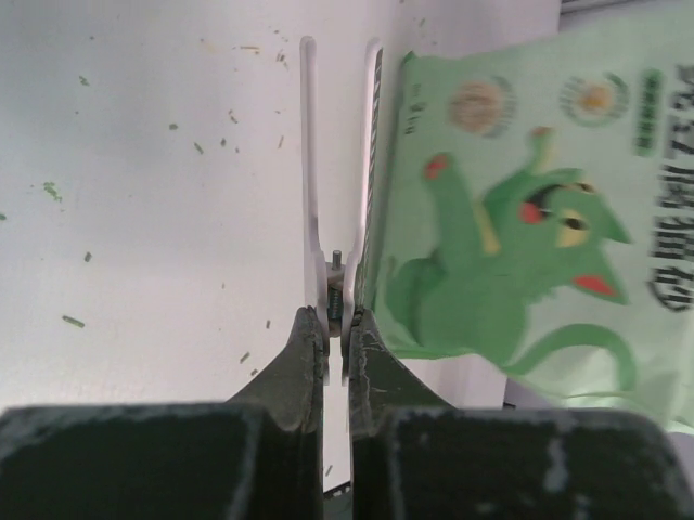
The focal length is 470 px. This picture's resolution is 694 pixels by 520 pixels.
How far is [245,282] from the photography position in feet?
0.946

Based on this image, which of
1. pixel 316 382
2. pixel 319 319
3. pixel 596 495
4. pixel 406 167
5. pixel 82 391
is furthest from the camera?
pixel 406 167

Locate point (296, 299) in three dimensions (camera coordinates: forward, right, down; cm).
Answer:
(32.8, -3.5, 2.8)

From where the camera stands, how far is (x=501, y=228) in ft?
1.008

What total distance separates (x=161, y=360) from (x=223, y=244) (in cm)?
7.3

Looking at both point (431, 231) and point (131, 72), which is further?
point (431, 231)

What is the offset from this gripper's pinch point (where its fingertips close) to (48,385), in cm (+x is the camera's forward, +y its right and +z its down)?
(5.2, -12.9, 3.6)

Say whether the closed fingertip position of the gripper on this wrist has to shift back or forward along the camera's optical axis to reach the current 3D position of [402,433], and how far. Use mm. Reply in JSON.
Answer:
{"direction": "back", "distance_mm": 117}

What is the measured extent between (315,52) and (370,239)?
14.9 centimetres

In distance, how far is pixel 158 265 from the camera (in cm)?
23.9

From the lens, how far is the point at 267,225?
298 mm

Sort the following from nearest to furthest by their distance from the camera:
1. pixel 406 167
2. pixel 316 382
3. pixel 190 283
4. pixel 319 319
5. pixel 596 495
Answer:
pixel 596 495 < pixel 316 382 < pixel 319 319 < pixel 190 283 < pixel 406 167

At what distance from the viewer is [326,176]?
0.341 meters

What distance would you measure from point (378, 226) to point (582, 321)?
17.1 centimetres

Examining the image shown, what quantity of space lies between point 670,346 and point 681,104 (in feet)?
0.448

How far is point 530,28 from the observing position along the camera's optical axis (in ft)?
2.238

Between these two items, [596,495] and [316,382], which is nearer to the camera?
[596,495]

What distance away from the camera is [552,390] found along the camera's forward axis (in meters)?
0.280

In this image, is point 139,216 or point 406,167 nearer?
point 139,216

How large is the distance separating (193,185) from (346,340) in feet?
0.558

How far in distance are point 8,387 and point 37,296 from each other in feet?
0.127

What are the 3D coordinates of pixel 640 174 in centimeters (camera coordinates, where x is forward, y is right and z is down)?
(26.9, 17.0, -4.9)

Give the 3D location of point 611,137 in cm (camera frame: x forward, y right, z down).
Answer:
(27.7, 15.7, -7.3)

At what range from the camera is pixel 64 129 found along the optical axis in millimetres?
197

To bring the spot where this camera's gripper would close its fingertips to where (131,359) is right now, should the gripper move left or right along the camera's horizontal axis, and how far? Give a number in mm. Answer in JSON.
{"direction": "left", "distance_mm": 106}

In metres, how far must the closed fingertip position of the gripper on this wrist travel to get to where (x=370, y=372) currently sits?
0.059

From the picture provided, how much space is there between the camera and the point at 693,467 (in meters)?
0.663
